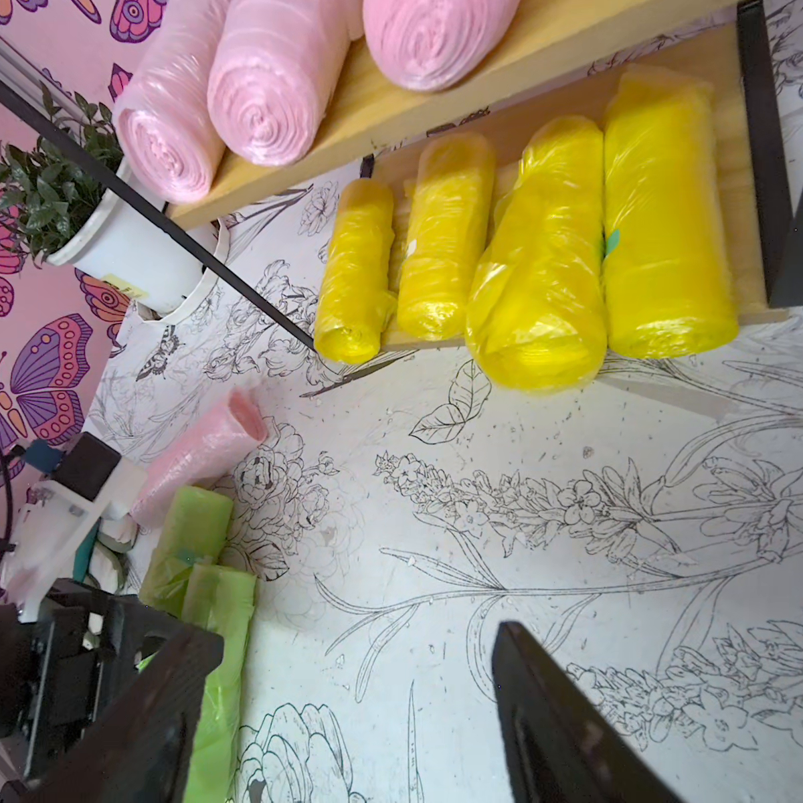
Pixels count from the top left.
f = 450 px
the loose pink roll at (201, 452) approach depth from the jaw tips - 25.8 cm
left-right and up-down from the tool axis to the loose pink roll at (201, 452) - 12.6 cm left, 12.4 cm down
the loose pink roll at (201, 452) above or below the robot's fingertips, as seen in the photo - above
